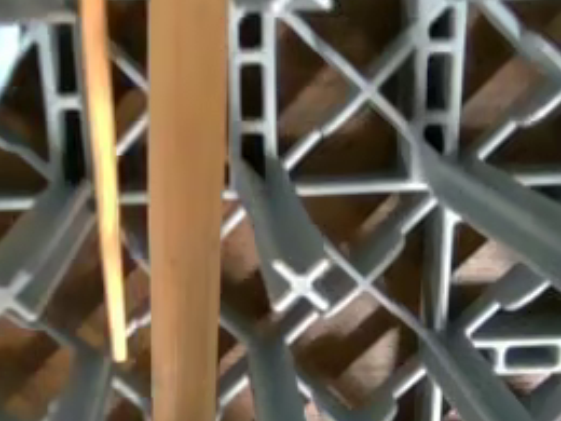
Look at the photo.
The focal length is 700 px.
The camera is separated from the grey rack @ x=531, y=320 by 22.6 centimetres.
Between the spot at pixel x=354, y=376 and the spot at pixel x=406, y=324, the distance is 2.4 centimetres.
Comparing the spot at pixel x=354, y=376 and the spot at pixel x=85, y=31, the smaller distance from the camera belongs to the spot at pixel x=85, y=31.
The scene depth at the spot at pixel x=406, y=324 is 23.0 centimetres.
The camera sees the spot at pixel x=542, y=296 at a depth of 22.9 centimetres.
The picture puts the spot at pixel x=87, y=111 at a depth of 18.4 centimetres.
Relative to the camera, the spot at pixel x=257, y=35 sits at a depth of 19.2 centimetres.
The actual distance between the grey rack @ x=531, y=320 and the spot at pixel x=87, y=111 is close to 14.8 centimetres.
